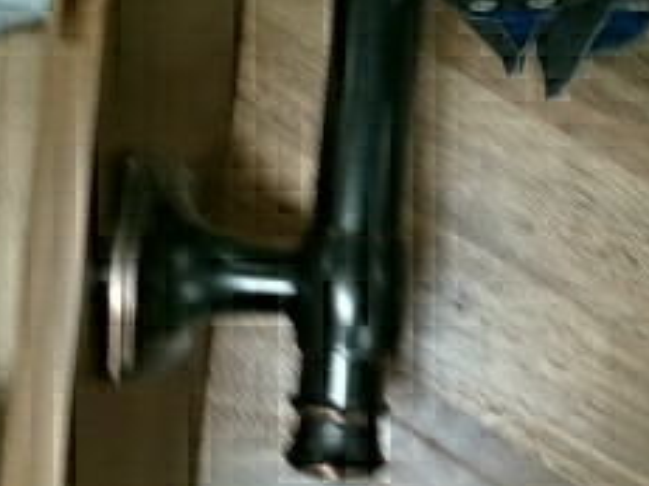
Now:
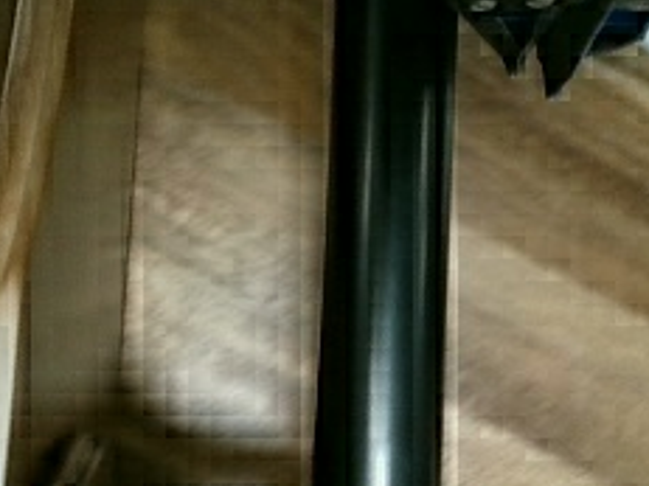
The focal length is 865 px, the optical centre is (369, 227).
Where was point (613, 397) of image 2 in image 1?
[532, 195]
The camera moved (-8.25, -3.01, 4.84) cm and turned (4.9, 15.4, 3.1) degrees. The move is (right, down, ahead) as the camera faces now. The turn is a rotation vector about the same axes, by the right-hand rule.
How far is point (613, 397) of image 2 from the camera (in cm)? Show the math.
Match in image 1: (532, 195)
Lens distortion: small
Corrected for the turn = (532, 195) rotated by (-4.9, -15.4, -3.1) degrees = (298, 267)
Shift in x = 298 - 613 = -315 px
Pixels from centre = 298 - 369 = -71 px
Depth = (focal length * move right - pixels from centre * move ahead) / shift = (865 * (-8.25) - (-71) * 4.84) / (-315) = (-7136.25 - (-343.64)) / (-315) = -6792.61 / (-315) = 21.6 cm
